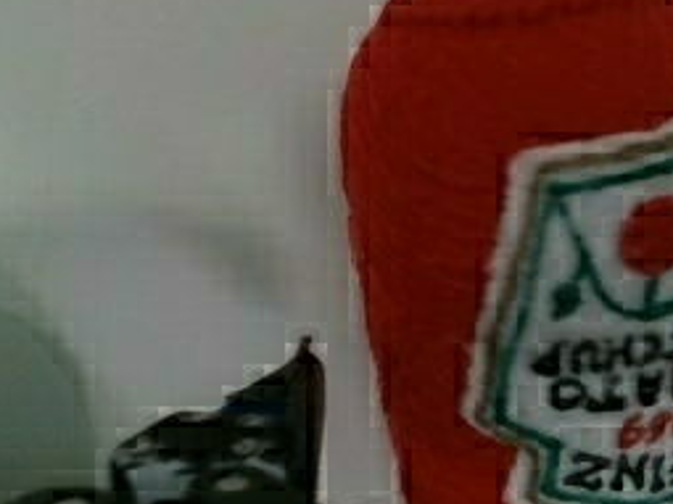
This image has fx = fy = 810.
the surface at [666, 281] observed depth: 5.2 inches
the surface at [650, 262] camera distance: 5.2 inches
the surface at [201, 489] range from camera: 4.1 inches
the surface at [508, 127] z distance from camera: 5.3 inches
